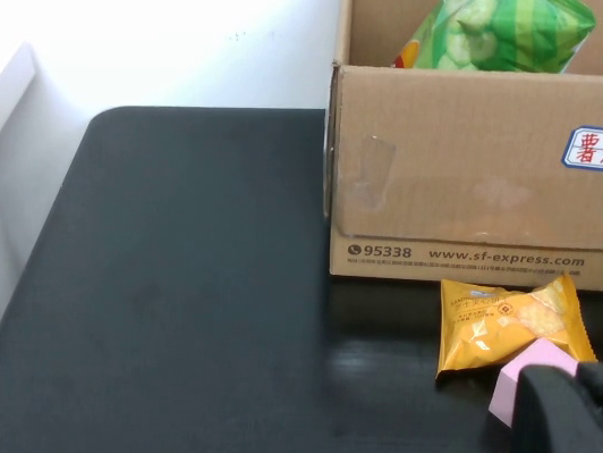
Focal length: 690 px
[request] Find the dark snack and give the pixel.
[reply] Not in the image.
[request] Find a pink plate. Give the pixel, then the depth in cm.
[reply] Not in view.
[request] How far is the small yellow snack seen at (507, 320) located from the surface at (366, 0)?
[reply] 31.4 centimeters.
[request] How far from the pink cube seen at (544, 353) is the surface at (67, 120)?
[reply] 51.8 centimeters.
